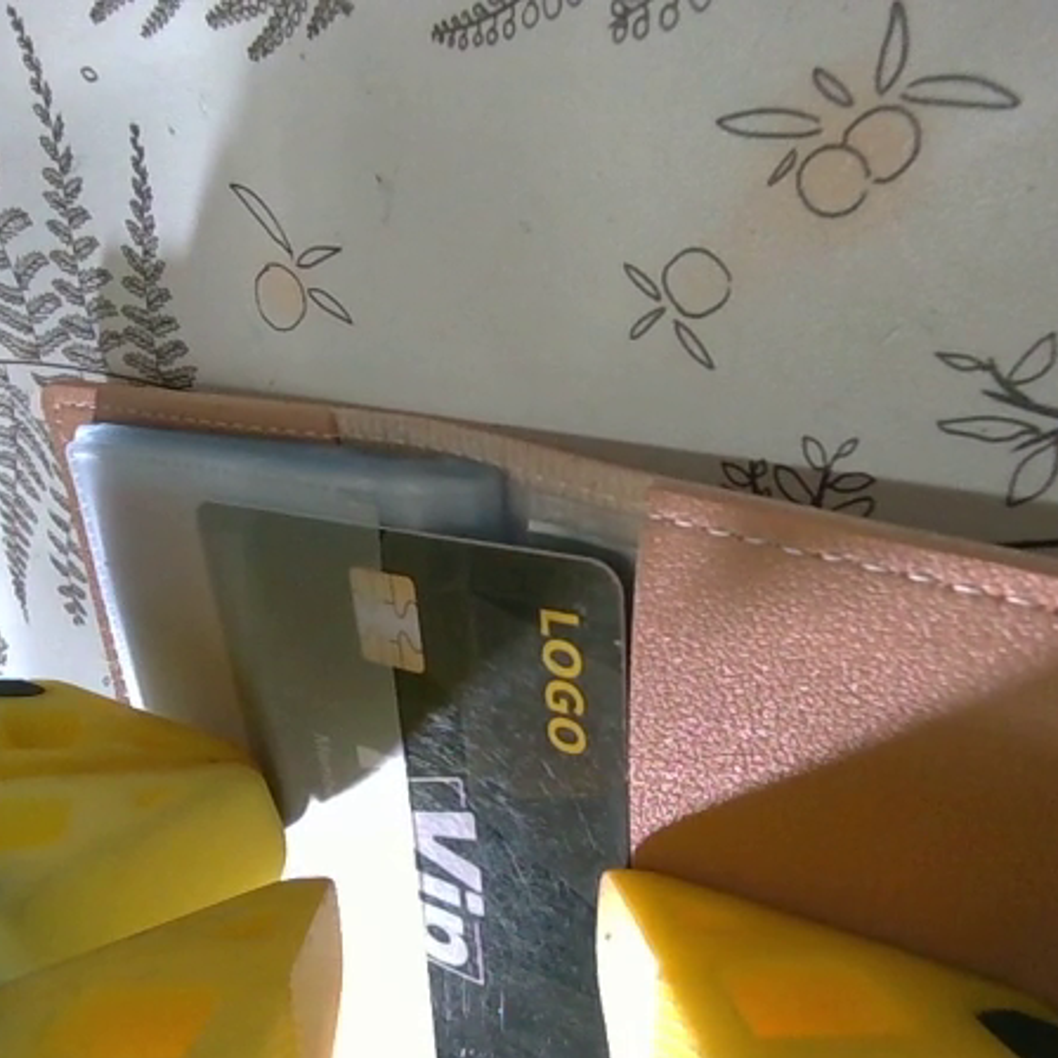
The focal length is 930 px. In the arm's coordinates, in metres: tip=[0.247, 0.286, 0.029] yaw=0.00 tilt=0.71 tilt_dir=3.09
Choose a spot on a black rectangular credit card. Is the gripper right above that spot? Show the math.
Black rectangular credit card: at (494, 638)
Where the gripper would land: (530, 867)
Error right in the image ≈ -0.004 m
Error up in the image ≈ 0.026 m
Image right, in the arm's axes = (cos(yaw), sin(yaw)) = (cos(0.00), sin(0.00)) = (1.000, 0.000)
Image up, in the arm's axes = (-sin(yaw), cos(yaw)) = (0.000, 1.000)
Move = error right * image right + error up * image up = -0.004 * (1.000, 0.000) + 0.026 * (0.000, 1.000) = (-0.004, 0.026) m
Target = tip + move = (0.247, 0.286) + (-0.004, 0.026) = (0.243, 0.312) m
Distance to move = sqrt((-0.004)^2 + 0.026^2) = 0.026 m
Lined up (within 0.02 m)? 0.026 >= 0.02, so no
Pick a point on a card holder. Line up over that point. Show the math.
Card holder: at (931, 745)
Where the gripper would land: (530, 867)
Error right in the image ≈ 0.035 m
Error up in the image ≈ 0.029 m
Image right, in the arm's axes = (cos(yaw), sin(yaw)) = (cos(0.00), sin(0.00)) = (1.000, 0.000)
Image up, in the arm's axes = (-sin(yaw), cos(yaw)) = (0.000, 1.000)
Move = error right * image right + error up * image up = 0.035 * (1.000, 0.000) + 0.029 * (0.000, 1.000) = (0.035, 0.029) m
Target = tip + move = (0.247, 0.286) + (0.035, 0.029) = (0.282, 0.315) m
Distance to move = sqrt(0.035^2 + 0.029^2) = 0.045 m
Lined up already (within 0.02 m)? 0.045 >= 0.02, so no
